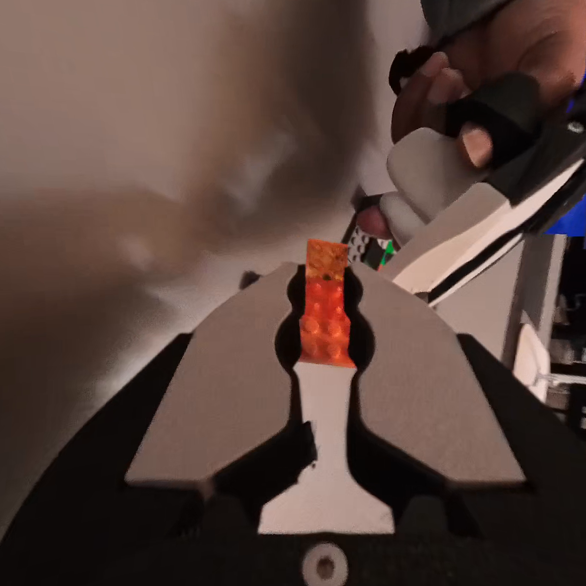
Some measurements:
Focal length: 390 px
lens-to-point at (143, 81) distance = 16 cm
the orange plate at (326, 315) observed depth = 14 cm
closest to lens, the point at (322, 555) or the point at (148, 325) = the point at (322, 555)
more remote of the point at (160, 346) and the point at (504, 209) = the point at (160, 346)
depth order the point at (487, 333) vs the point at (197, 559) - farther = the point at (487, 333)
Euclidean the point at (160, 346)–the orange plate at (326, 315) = 7 cm
